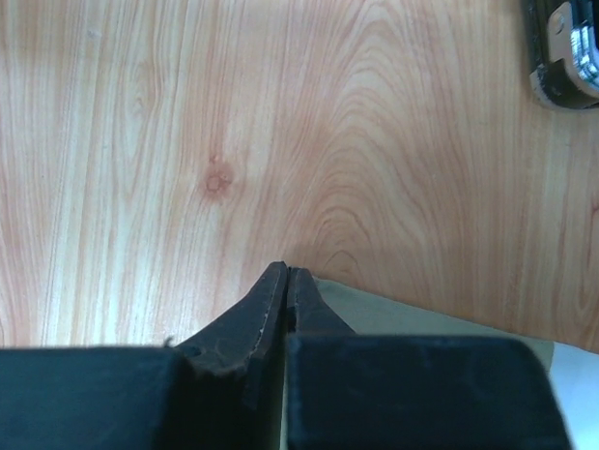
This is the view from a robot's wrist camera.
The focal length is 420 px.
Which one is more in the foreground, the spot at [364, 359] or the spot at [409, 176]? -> spot at [364, 359]
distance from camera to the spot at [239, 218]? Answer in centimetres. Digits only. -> 15.8
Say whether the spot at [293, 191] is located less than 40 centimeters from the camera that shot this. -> yep
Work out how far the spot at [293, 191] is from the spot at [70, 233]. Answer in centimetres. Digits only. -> 9.0
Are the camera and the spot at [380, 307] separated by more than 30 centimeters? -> nope
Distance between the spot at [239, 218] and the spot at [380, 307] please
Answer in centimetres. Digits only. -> 6.3
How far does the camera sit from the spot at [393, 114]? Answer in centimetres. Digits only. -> 15.3
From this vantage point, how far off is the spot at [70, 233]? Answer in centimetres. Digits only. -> 16.4
